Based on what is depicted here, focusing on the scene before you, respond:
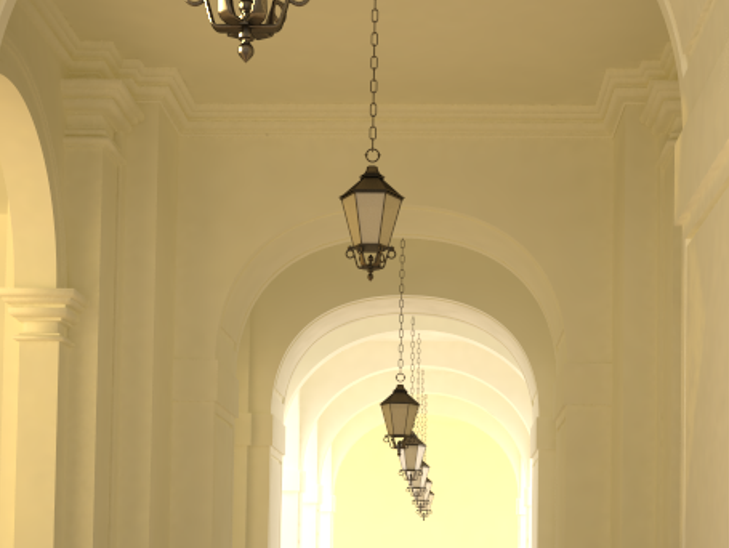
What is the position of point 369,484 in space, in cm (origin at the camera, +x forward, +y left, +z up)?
(4061, -13, -610)

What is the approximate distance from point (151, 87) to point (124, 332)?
7.73 ft

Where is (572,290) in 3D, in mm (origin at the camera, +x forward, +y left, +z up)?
(14446, -2123, -176)

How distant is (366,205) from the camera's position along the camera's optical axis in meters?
10.9

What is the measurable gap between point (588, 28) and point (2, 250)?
9884 millimetres

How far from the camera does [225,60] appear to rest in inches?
540

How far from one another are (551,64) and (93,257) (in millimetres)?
4609

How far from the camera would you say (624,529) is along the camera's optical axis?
12.9 metres

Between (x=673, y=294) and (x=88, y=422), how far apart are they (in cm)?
536

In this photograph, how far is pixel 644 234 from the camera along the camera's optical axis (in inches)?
532

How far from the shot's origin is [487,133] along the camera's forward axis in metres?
14.8

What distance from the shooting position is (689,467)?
265 inches

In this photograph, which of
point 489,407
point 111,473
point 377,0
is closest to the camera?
point 377,0

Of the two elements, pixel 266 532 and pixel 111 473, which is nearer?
pixel 111 473

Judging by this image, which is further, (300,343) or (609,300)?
(300,343)

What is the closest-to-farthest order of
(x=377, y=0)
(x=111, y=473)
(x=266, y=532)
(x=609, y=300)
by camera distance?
1. (x=377, y=0)
2. (x=111, y=473)
3. (x=609, y=300)
4. (x=266, y=532)

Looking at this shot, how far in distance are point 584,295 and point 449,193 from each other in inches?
68.4

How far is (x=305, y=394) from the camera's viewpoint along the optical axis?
28.1m

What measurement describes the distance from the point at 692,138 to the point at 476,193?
7.90 metres

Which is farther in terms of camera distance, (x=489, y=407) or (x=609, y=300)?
(x=489, y=407)

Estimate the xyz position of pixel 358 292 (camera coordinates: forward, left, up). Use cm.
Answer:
(1919, 8, -26)

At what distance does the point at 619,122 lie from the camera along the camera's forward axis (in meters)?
14.3

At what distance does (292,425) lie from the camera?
27.8 meters
